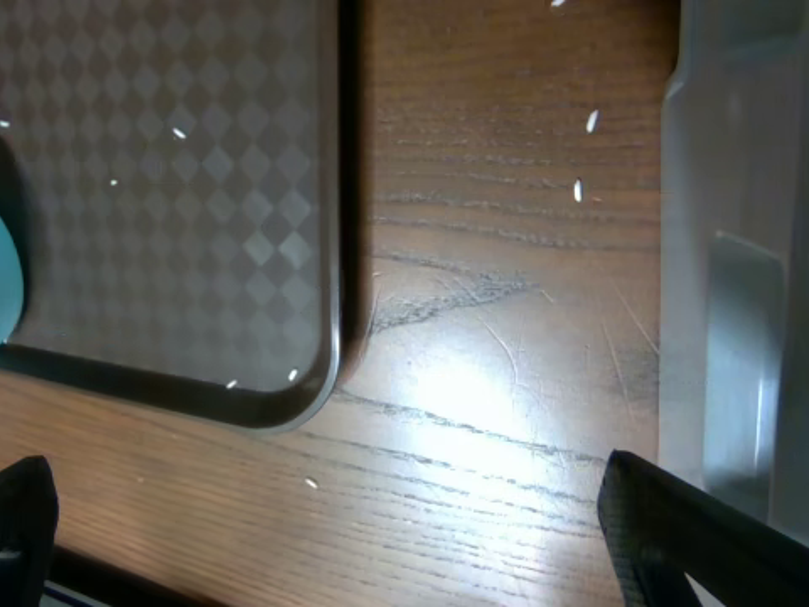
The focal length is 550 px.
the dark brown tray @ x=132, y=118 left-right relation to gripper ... left
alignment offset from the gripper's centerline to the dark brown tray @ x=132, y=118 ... left by 9.1cm, up by 4.4cm
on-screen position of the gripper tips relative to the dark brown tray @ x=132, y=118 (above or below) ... below
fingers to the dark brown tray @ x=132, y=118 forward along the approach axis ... 18.4cm
